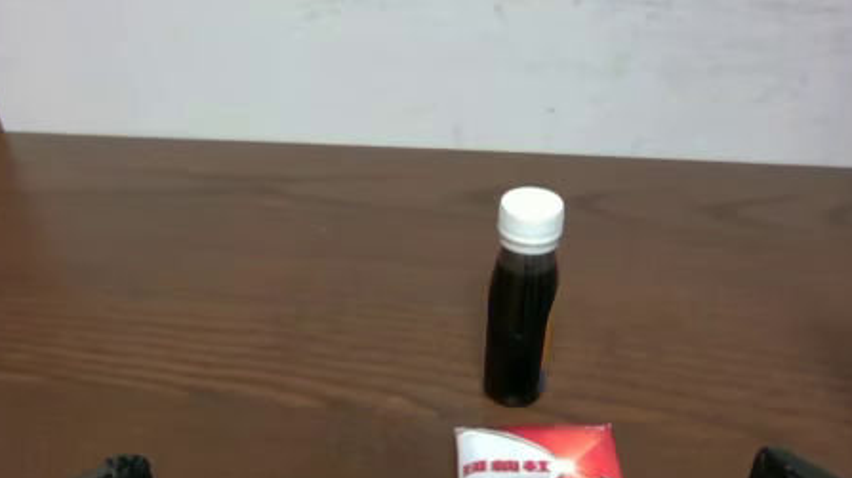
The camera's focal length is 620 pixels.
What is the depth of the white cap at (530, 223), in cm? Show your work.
Physical size ≈ 3.2 cm
Opposite edges: (530, 187), (530, 254)
Size in pixels = 254 - 187 = 67 px
Distance from the camera = focal length × physical size / size in pixels = 620 × 3.2 / 67 = 29.6 cm
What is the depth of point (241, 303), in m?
0.41
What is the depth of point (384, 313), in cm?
40.0
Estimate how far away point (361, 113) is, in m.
0.60
